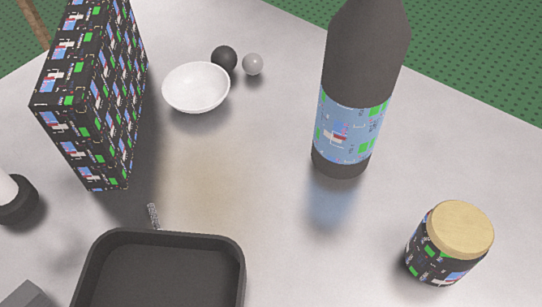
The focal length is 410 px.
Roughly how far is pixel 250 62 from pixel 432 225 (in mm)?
406

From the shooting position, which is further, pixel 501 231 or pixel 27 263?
pixel 501 231

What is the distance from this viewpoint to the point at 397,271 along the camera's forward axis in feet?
1.74

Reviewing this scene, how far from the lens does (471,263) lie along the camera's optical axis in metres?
0.45

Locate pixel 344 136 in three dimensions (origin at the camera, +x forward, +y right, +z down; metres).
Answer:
(0.529, 0.093, -0.022)

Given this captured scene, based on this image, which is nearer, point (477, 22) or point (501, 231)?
point (501, 231)

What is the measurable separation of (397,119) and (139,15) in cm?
56.7

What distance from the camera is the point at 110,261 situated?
530 millimetres

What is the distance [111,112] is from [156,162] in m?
0.12

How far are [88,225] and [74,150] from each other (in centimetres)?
11.7

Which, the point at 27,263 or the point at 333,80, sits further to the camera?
the point at 27,263

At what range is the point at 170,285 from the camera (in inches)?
20.16

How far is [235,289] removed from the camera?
1.674ft

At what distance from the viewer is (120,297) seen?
50.2cm

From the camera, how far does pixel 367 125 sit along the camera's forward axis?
512mm

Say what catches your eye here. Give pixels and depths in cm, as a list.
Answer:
- bowl (195, 87): 71.8 cm
- bottle (359, 71): 44.0 cm
- bolt (154, 217): 55.8 cm

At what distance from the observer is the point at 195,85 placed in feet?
2.36

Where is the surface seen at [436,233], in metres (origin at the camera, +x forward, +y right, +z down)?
(0.452, 0.177, 0.086)
